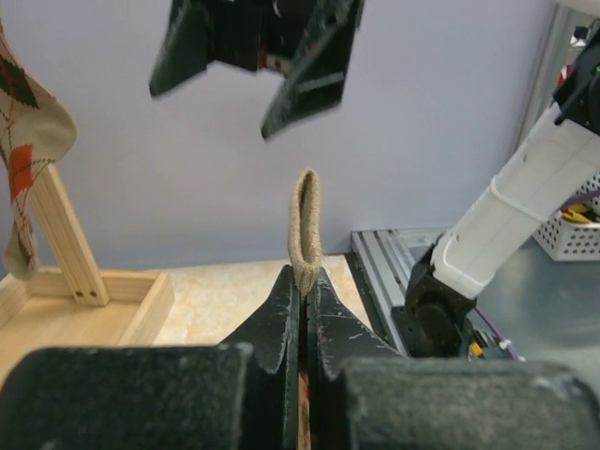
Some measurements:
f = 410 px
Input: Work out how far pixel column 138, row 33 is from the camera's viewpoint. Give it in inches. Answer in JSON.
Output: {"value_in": 22.7}
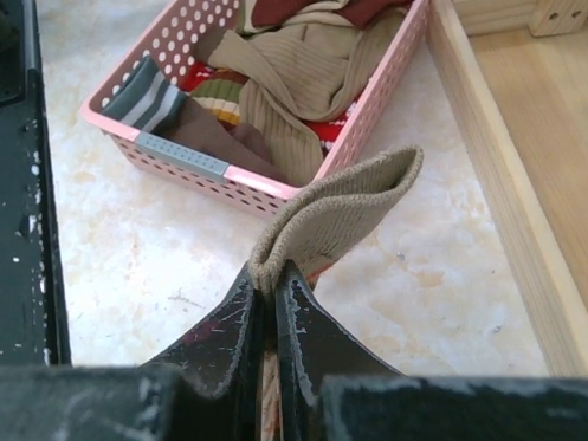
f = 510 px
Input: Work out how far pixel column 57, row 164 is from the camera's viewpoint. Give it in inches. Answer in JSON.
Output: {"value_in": 19.1}
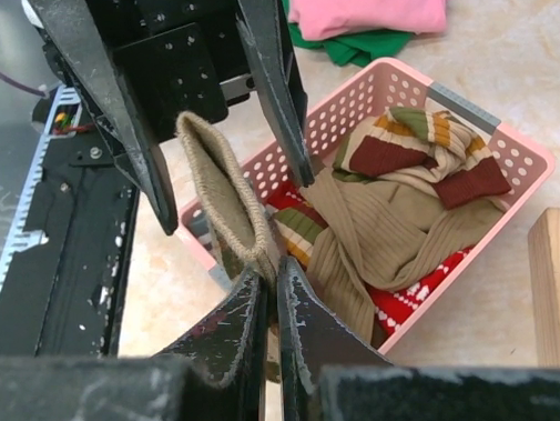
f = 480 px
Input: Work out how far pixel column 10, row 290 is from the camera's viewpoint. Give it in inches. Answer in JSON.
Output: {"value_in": 19.1}
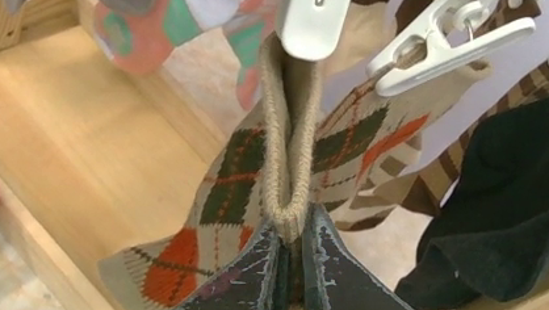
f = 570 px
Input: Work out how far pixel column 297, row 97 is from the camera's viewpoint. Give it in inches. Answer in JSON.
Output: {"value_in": 5.7}
